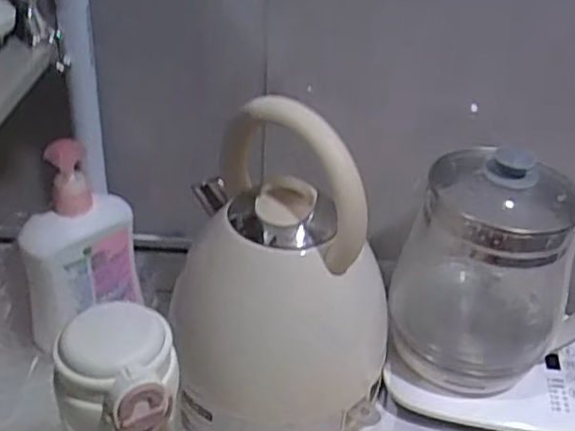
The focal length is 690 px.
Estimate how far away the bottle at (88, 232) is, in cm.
58.6
